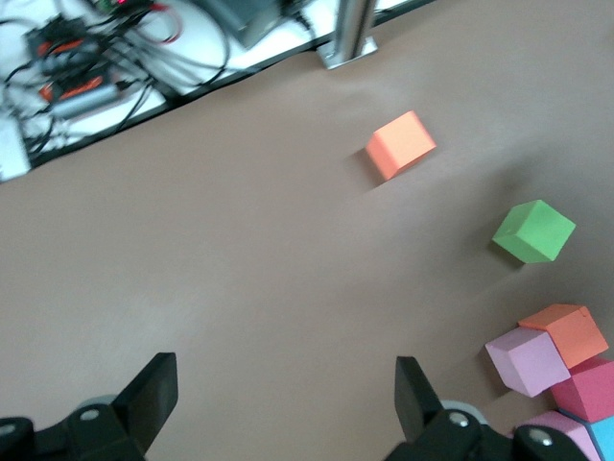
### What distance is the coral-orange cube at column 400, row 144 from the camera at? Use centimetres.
49.4 centimetres.

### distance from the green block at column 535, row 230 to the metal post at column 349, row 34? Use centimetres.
36.5 centimetres.

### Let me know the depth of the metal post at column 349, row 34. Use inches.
20.0 inches.

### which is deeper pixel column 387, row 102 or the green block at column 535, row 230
Pixel column 387, row 102.

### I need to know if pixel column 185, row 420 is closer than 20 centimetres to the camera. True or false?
False.

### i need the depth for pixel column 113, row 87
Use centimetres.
53.2 centimetres.

